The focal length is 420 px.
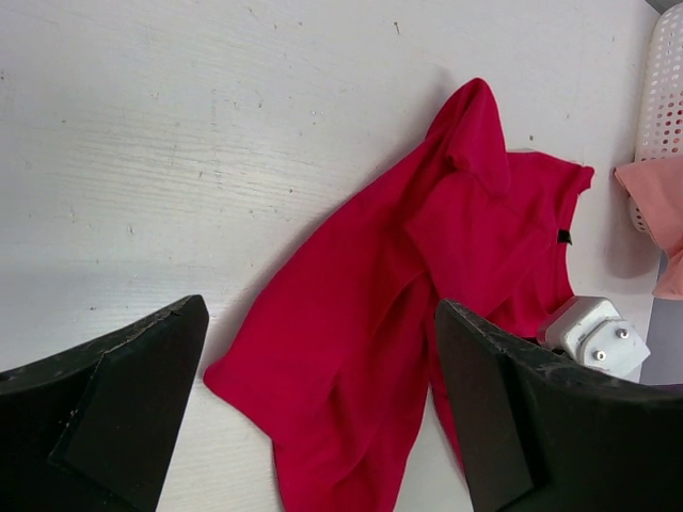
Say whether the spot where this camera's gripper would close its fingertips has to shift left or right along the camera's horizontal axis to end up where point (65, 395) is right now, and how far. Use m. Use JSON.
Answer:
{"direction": "left", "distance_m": 0.043}

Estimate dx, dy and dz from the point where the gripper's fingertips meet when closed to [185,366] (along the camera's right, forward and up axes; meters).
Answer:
(-0.041, -0.018, -0.017)

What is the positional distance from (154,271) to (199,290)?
0.032 metres

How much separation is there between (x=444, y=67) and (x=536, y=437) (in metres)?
0.365

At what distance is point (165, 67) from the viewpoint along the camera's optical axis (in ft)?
0.833

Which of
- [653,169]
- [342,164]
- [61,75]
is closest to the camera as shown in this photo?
[61,75]

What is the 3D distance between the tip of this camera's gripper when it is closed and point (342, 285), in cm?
17.9

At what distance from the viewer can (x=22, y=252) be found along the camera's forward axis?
0.229 meters

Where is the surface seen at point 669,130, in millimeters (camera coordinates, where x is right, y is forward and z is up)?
(427, 527, 164)

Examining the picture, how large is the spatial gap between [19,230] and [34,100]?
7.1cm

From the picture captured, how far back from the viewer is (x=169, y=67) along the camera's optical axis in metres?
0.255

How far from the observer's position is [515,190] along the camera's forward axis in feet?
1.419

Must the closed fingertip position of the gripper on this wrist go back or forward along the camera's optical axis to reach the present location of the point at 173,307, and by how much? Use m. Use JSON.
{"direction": "back", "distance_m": 0.019}

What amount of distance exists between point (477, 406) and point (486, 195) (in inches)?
11.71

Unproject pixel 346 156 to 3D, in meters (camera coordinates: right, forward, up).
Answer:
(0.010, 0.331, 0.082)

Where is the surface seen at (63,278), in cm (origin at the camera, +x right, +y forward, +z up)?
(-15.7, 24.1, -1.1)

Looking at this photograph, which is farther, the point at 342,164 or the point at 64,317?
the point at 342,164

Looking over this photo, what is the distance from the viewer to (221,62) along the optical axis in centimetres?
27.1

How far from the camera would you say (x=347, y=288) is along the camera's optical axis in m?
0.331

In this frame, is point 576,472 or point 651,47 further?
point 651,47

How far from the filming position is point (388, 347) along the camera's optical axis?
0.350 meters

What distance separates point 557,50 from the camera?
1.489 ft

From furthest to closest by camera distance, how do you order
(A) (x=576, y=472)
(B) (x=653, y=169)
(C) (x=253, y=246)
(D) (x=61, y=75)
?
(B) (x=653, y=169) > (C) (x=253, y=246) > (D) (x=61, y=75) > (A) (x=576, y=472)

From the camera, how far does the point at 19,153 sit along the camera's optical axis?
223 millimetres

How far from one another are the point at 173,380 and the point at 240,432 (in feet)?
0.708

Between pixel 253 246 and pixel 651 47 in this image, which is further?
pixel 651 47

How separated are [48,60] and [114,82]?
32mm
